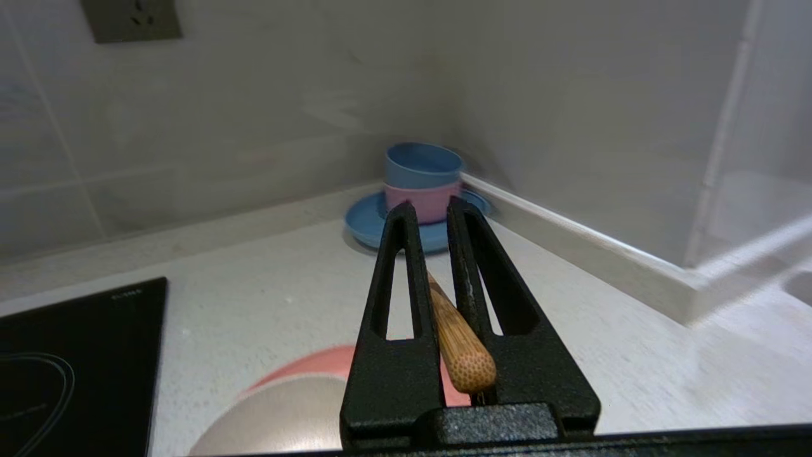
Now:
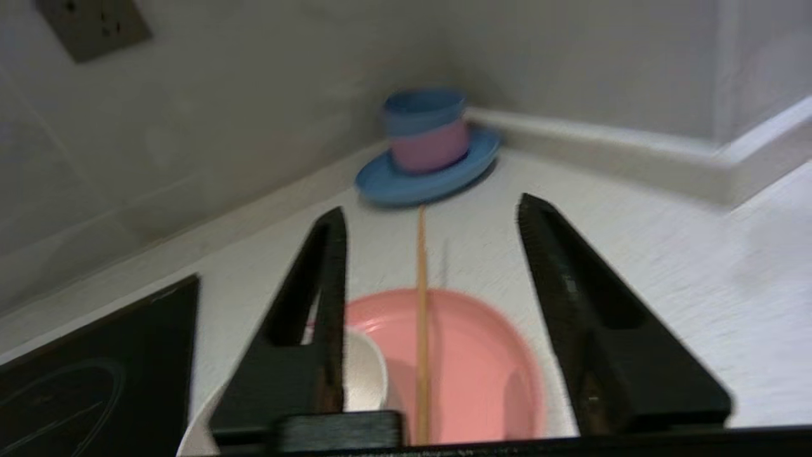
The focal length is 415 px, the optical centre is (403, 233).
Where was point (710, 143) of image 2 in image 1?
[679, 264]
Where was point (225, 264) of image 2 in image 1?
[197, 273]
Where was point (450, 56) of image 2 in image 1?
[455, 120]
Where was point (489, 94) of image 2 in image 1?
[486, 164]
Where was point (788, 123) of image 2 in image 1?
[740, 260]
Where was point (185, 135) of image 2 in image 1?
[187, 136]
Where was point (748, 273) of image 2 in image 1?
[699, 387]
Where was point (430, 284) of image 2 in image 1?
hidden
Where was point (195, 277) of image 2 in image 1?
[164, 280]
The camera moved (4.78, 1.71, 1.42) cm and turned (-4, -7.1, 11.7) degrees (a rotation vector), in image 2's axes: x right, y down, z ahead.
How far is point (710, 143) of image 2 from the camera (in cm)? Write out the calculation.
Match in image 1: (679, 264)
Lens distortion: small
With the camera's turn undone = (679, 264) rotated by (4, 7.1, -11.7) degrees = (758, 169)
Shift in x = 758 - 710 = 48 px
Pixels from centre = 758 - 403 = 355 px
Depth = (focal length * move right - pixels from centre * move ahead) / shift = (415 * 4.78 - 355 * 1.42) / 48 = (1983.7 - 504.1) / 48 = 1479.6 / 48 = 30.8 cm
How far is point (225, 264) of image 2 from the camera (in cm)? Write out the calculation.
Match in image 1: (197, 273)
Lens distortion: small
With the camera's turn undone = (197, 273) rotated by (4, 7.1, -11.7) degrees = (267, 276)
Shift in x = 267 - 225 = 42 px
Pixels from centre = 267 - 403 = -136 px
Depth = (focal length * move right - pixels from centre * move ahead) / shift = (415 * 4.78 - (-136) * 1.42) / 42 = (1983.7 - (-193.12)) / 42 = 2176.82 / 42 = 51.8 cm
